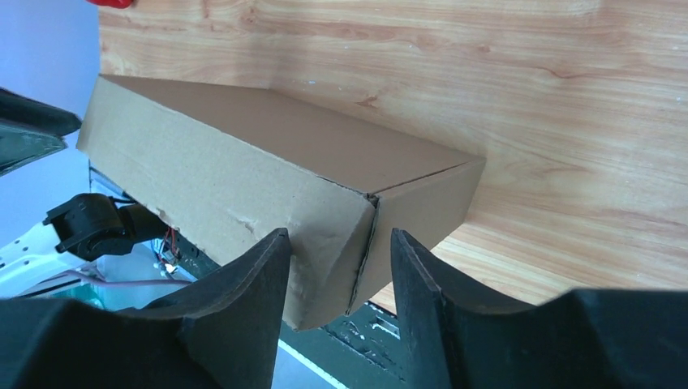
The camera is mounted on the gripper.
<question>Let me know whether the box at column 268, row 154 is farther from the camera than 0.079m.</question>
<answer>yep</answer>
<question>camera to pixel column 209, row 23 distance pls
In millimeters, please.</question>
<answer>Its depth is about 455mm.</answer>
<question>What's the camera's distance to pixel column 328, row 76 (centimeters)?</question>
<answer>That's 36.1cm.</answer>
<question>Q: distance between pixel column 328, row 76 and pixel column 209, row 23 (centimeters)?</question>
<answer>approx 21.2cm</answer>
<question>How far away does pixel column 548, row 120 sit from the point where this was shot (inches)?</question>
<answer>It's roughly 10.1in from the lens.</answer>
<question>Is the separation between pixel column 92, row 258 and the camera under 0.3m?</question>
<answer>nope</answer>
